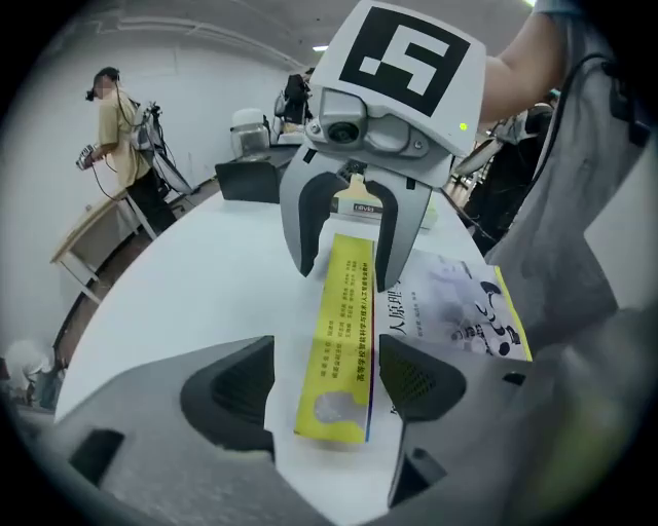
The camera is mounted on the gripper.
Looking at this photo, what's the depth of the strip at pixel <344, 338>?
115 mm
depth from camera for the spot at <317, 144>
106 mm
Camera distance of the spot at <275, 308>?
145 mm
